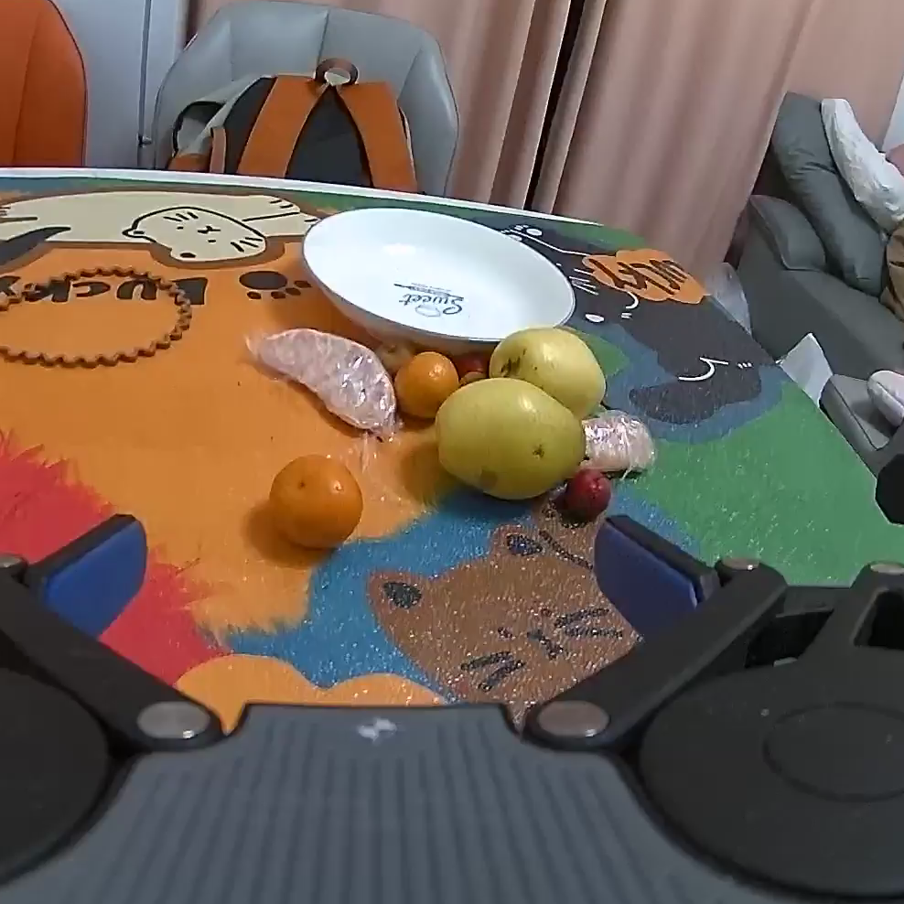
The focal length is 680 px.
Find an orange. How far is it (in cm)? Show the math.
Location: (317, 501)
Edge pixels: (282, 469), (348, 535)
Span in pixels = sqrt((348 - 282)^2 + (535 - 469)^2) = 93 px
True span ≈ 4.2 cm
Depth = focal length * true span / span in pixels = 680 * 4.2 / 93 = 30.7 cm
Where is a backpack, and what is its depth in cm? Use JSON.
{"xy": [327, 126], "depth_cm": 93.8}
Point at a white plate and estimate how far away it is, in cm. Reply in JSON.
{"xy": [449, 283], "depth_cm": 54.8}
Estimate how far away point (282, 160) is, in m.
0.901
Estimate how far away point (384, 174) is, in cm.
92.9
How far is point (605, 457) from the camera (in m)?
0.375
